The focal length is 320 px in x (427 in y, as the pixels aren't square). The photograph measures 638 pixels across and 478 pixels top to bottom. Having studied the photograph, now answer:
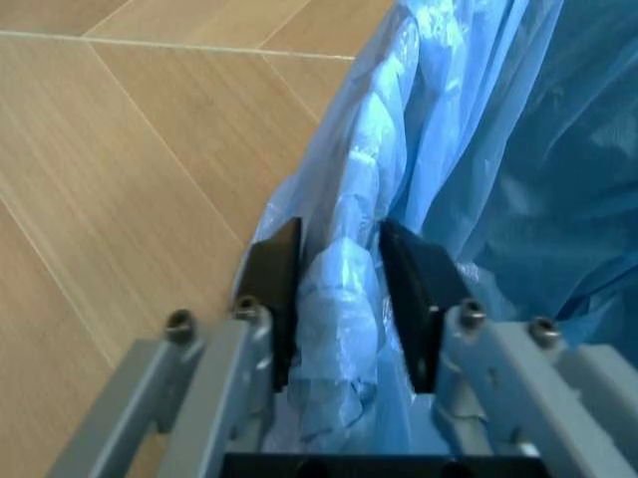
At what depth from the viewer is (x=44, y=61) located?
1.092ft

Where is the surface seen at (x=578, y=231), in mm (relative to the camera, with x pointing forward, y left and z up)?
(202, -167, 4)

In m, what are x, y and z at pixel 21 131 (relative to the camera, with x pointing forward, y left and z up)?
(0.311, 0.287, 0.079)

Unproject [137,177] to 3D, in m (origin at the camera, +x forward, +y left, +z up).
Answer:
(0.315, 0.176, 0.047)

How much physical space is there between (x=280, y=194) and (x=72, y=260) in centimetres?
19.3

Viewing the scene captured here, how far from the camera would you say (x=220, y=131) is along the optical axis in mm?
340

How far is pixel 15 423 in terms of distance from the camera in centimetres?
25.2

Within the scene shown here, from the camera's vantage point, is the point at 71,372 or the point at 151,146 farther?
the point at 151,146

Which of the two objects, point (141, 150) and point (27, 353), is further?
point (141, 150)

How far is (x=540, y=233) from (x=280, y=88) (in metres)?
0.272

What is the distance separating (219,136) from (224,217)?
6.9 cm

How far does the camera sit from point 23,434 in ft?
0.822

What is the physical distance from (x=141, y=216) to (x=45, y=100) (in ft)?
0.459

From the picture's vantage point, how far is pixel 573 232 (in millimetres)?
204

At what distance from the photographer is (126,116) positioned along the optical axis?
1.083 ft

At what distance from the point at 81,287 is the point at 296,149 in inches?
8.78

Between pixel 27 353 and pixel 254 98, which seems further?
pixel 254 98

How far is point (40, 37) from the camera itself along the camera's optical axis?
0.339 metres

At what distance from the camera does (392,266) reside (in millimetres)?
123

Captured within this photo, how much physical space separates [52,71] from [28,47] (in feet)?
0.111

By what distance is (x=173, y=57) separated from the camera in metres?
0.354
